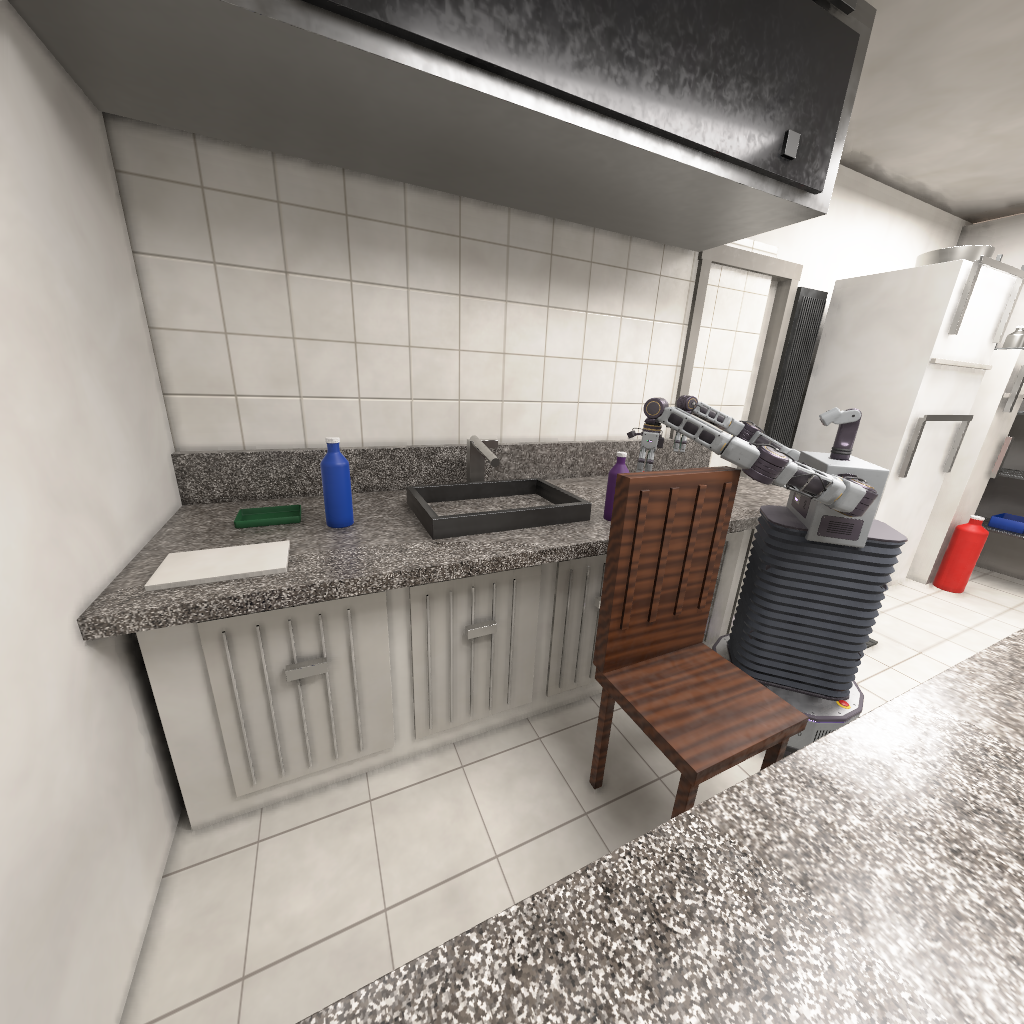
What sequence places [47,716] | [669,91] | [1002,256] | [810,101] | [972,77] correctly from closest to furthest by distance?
[47,716] → [669,91] → [810,101] → [972,77] → [1002,256]

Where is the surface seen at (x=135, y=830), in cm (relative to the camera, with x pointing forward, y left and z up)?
(111.5, 102.7, -86.9)

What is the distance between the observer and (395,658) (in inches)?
58.54

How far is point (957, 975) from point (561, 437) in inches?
89.77

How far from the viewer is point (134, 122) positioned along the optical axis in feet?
4.60

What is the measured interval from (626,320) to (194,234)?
6.863ft

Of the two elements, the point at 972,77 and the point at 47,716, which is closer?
the point at 47,716

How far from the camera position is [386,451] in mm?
2029

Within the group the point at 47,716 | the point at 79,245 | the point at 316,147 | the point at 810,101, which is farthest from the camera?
the point at 810,101

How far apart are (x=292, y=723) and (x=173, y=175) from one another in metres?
1.99

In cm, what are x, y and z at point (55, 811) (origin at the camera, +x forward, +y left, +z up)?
(82.6, 92.2, -60.5)

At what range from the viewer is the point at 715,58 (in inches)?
54.71

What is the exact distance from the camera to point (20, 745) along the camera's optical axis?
75.5 centimetres

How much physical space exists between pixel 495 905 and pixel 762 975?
1077 mm

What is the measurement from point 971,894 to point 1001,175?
4919 mm

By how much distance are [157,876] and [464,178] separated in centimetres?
264.1

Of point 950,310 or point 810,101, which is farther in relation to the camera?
point 950,310

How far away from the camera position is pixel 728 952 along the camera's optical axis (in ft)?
1.46

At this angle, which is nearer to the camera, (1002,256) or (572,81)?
(572,81)

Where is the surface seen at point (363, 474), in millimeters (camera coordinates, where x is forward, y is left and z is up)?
(2016, 733, 185)

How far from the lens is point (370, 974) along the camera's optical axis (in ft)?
3.47

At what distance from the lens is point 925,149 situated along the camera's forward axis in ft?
8.98

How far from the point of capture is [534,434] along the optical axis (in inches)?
95.14
